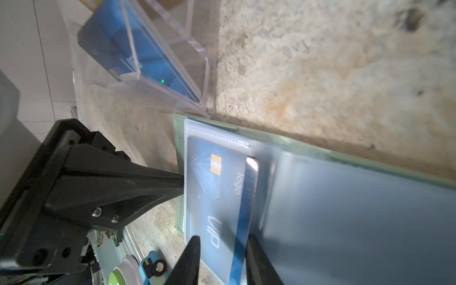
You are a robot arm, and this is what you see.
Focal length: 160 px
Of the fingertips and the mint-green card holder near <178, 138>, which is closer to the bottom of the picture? the fingertips
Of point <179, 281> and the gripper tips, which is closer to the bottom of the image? point <179, 281>
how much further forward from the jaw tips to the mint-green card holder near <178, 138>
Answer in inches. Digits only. 2.6
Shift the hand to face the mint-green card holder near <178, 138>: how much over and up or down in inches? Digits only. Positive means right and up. -1.3, +1.5
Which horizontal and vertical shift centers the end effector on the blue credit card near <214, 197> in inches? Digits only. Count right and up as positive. -0.1, +0.8
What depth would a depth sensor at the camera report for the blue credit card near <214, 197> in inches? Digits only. 3.9
